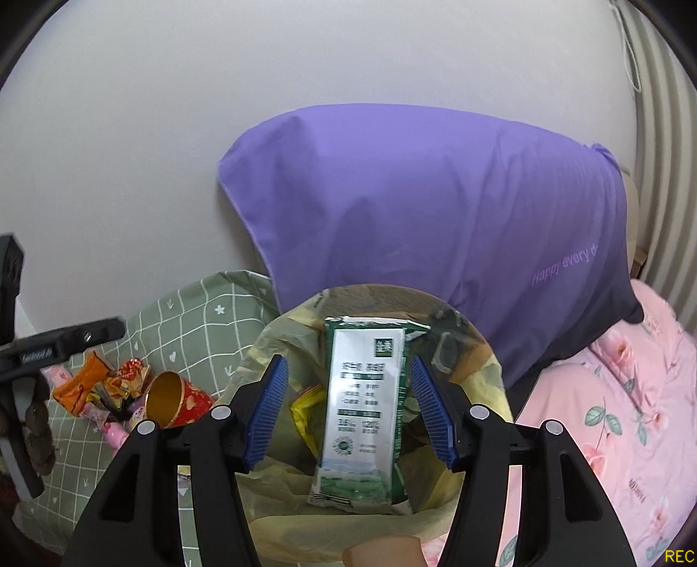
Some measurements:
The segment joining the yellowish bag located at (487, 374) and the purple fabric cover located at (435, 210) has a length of 21 cm.
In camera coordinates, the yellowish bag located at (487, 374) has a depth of 15 cm.
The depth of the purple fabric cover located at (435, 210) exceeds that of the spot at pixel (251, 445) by 23 cm.
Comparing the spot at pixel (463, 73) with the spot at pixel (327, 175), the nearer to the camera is the spot at pixel (327, 175).
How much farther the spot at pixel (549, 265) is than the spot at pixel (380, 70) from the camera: 11 cm.
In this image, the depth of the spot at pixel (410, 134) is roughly 30 cm.
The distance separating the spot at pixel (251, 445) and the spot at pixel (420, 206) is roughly 29 cm.
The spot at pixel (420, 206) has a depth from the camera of 29 cm.
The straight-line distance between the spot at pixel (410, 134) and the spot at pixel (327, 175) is 13 cm.
